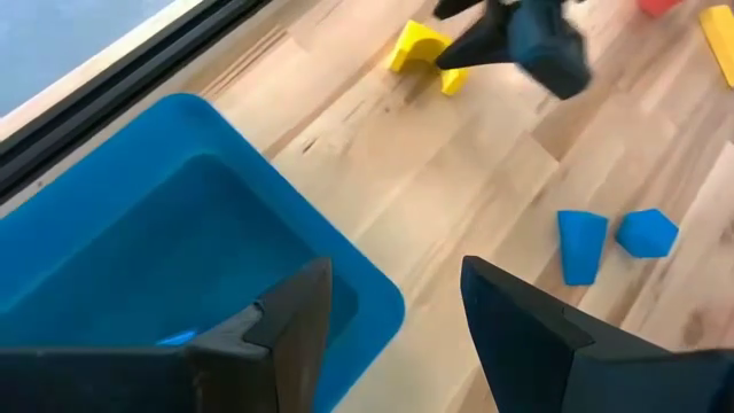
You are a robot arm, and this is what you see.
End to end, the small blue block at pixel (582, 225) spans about 0.06 metres.
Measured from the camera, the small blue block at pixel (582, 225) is 0.31 metres away.
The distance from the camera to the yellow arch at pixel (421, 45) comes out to 0.30 metres.
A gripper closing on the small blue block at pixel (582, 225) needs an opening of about 0.03 metres.
